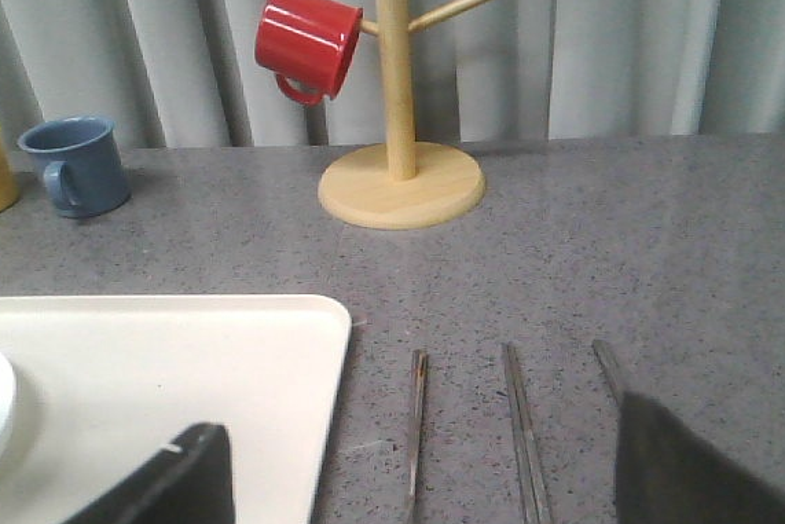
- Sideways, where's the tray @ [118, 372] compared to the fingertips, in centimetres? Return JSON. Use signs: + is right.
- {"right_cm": -19}
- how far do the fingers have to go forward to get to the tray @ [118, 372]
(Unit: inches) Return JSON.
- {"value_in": 11}
